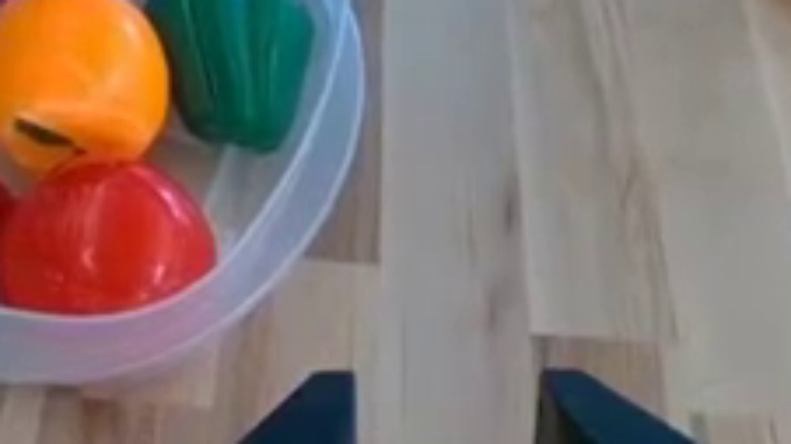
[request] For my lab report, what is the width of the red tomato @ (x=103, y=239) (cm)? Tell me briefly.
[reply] Somewhere near 5.2 centimeters.
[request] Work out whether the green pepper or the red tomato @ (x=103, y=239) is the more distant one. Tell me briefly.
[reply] Probably the green pepper.
